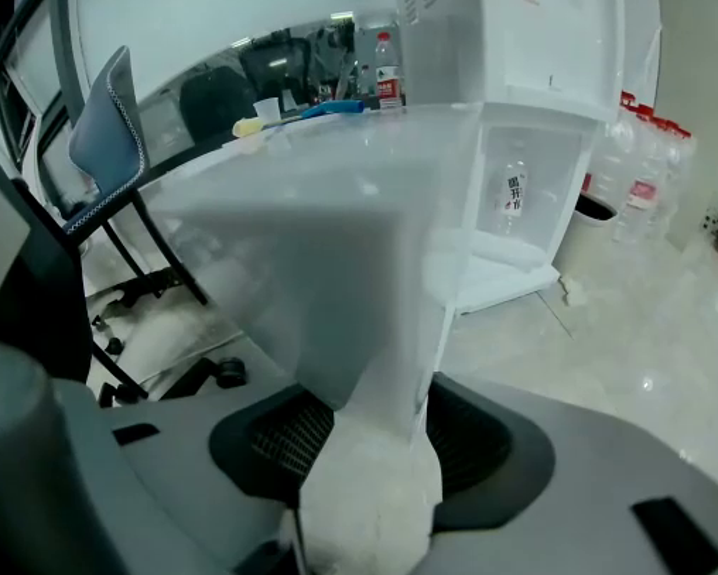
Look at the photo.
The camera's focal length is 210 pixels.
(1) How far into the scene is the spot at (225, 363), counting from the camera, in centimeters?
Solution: 39.9 cm.
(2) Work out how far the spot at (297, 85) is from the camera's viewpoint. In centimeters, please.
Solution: 102.0 cm.
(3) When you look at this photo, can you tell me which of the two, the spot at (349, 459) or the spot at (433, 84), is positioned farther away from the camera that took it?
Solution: The spot at (349, 459).
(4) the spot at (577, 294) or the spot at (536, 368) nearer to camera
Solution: The spot at (536, 368).
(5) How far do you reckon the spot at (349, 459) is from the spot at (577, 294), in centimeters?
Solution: 62.6 cm.
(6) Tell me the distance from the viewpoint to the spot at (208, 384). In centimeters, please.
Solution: 41.7 cm.
